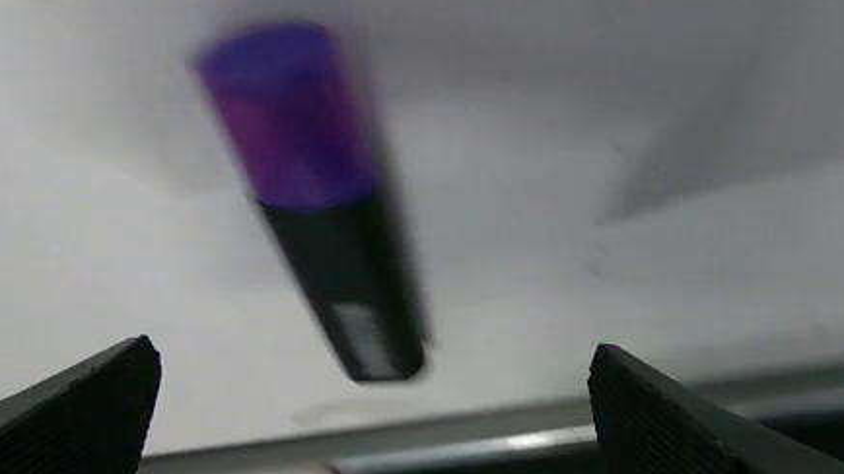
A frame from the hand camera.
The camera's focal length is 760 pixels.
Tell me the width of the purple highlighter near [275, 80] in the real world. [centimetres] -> approximately 2.4 centimetres
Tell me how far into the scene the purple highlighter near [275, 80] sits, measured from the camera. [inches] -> approximately 5.0 inches
